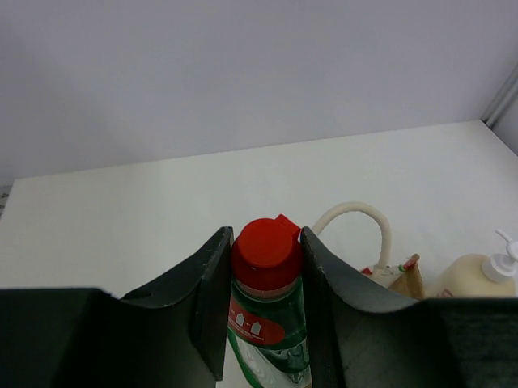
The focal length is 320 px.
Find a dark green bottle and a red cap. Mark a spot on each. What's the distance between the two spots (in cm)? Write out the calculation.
Dark green bottle: at (267, 322), depth ≈ 14.4 cm
Red cap: at (267, 250), depth ≈ 12.5 cm
Offset in the image plane ≈ 3.7 cm
Depth offset = 14.4 − 12.5 = 1.9 cm
Straight-line distance = √(offset in the image plane² + depth offset²) = √(3.7² + 1.9²) = 4.2 cm
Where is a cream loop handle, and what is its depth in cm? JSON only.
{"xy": [344, 208], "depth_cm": 30.6}
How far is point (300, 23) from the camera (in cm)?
52.8
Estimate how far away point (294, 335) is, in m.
0.155
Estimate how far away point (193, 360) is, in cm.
7.3
